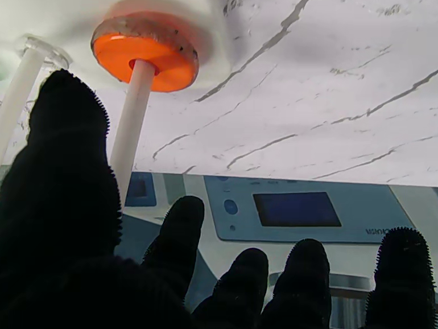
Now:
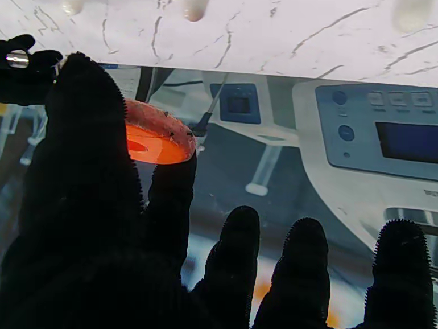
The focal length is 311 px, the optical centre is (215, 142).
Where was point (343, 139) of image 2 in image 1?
[229, 212]
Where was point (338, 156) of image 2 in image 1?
[226, 229]
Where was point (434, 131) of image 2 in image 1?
[298, 198]
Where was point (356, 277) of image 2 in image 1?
out of view
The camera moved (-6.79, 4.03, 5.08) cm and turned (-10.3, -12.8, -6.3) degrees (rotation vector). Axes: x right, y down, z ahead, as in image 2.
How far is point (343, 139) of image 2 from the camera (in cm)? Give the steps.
In image 1: (229, 212)
Lens distortion: small
With the camera's turn undone = (229, 212) rotated by (10.3, 12.8, 6.3) degrees = (294, 161)
Shift in x = 294 − 343 = -49 px
Pixels from centre = 294 − 215 = 79 px
Depth = (focal length × move right − pixels from centre × move ahead) ÷ shift = (311 × (-6.79) − 79 × 5.08) ÷ (-49) = (-2111.69 − 401.32) ÷ (-49) = -2513.01 ÷ (-49) = 51.3 cm
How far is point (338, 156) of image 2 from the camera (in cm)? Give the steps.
In image 1: (226, 229)
Lens distortion: small
With the camera's turn undone = (226, 229) rotated by (10.3, 12.8, 6.3) degrees = (289, 177)
Shift in x = 289 − 338 = -49 px
Pixels from centre = 289 − 215 = 74 px
Depth = (focal length × move right − pixels from centre × move ahead) ÷ shift = (311 × (-6.79) − 74 × 5.08) ÷ (-49) = (-2111.69 − 375.92) ÷ (-49) = -2487.61 ÷ (-49) = 50.8 cm
